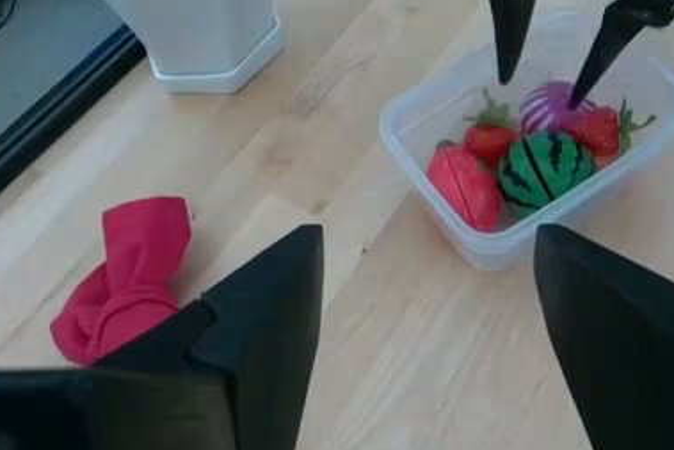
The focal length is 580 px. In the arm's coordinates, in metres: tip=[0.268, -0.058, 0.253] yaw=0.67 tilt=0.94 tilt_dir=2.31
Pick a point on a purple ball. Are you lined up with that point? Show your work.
Purple ball: pixel (553, 102)
Going straight down, the gripper lands at: (444, 445)
Error right in the image ≈ 0.089 m
Error up in the image ≈ 0.210 m
Image right, in the arm's axes = (cos(yaw), sin(yaw)) = (cos(0.67), sin(0.67)) = (0.784, 0.621)
Image up, in the arm's axes = (-sin(yaw), cos(yaw)) = (-0.621, 0.784)
Move = error right * image right + error up * image up = 0.089 * (0.784, 0.621) + 0.210 * (-0.621, 0.784) = (-0.061, 0.220) m
Target = tip + move = (0.268, -0.058) + (-0.061, 0.220) = (0.207, 0.162) m
Distance to move = sqrt((-0.061)^2 + 0.220^2) = 0.228 m
Lined up (within 0.02 m)? 0.228 >= 0.02, so no
